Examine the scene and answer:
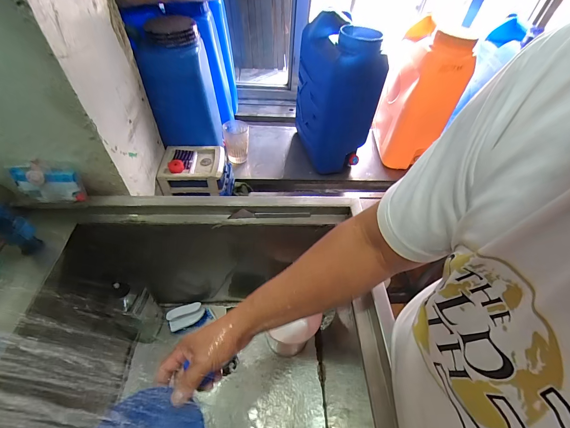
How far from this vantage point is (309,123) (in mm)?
920

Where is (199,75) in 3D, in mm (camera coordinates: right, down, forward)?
(-212, -342, 706)

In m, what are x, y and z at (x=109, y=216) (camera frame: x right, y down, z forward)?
(-0.348, 0.005, 0.565)

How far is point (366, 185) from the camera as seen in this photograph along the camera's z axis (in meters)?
1.030

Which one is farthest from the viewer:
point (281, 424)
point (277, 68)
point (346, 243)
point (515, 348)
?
point (277, 68)

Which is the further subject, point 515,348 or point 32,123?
point 32,123

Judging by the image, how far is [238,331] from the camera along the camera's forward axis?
0.364 m

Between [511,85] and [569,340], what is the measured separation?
170mm

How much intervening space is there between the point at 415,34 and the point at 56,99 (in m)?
0.969

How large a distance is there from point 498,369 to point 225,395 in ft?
2.156

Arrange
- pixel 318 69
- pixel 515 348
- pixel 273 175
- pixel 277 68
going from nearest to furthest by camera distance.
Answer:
1. pixel 515 348
2. pixel 318 69
3. pixel 273 175
4. pixel 277 68

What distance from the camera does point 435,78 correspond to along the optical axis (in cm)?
76.5

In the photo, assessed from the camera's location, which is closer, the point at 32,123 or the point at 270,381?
the point at 32,123

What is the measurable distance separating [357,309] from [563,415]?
0.300 m

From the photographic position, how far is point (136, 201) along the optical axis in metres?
0.554

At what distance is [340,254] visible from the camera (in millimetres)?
361

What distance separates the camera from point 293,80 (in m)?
1.273

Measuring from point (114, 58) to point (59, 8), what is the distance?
5.72 inches

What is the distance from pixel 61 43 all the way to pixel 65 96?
71 millimetres

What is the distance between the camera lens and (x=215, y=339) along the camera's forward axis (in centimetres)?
35.8

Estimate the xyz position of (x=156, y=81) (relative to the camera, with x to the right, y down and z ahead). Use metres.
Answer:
(-0.308, -0.318, 0.689)

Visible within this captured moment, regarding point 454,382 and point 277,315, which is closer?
point 454,382

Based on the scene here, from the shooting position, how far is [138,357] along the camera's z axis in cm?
72.7
